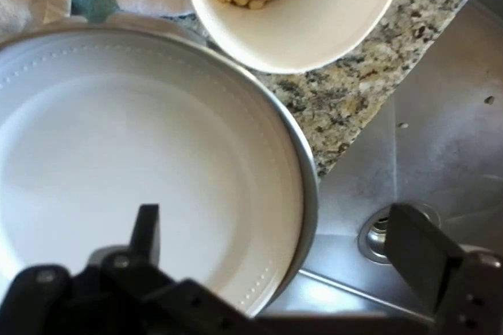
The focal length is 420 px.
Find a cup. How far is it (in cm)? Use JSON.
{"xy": [310, 28], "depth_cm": 20.4}
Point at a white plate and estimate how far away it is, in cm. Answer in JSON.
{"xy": [109, 154], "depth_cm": 20.3}
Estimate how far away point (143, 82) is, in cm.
18.5
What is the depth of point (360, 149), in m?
0.52
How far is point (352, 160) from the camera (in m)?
0.53
